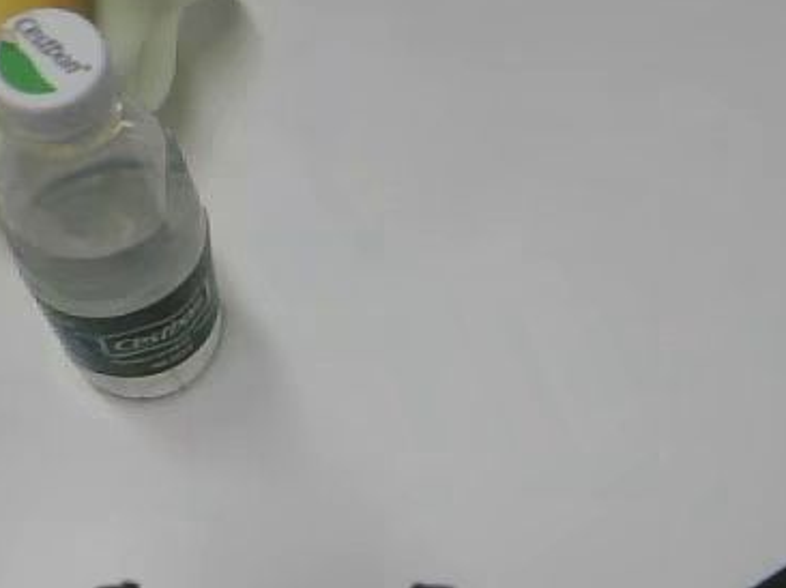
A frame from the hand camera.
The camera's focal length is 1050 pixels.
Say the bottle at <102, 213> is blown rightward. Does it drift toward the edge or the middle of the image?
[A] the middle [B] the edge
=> A
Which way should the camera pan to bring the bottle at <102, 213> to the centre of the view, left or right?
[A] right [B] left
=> B
